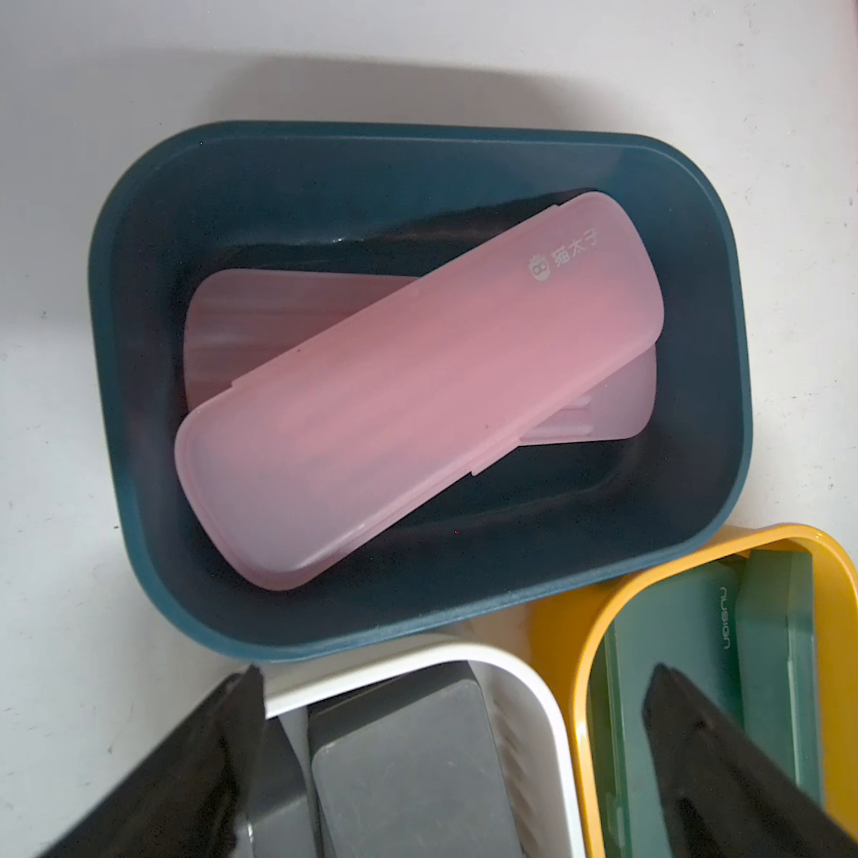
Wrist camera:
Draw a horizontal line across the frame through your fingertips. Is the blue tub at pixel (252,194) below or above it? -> above
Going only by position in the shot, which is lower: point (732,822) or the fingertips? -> point (732,822)
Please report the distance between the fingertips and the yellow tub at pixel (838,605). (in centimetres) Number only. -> 24.3
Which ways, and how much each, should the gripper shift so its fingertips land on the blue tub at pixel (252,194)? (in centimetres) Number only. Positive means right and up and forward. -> -7.6, 7.7, 13.5
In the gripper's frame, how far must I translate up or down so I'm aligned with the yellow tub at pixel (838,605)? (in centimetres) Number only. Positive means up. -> -9.9
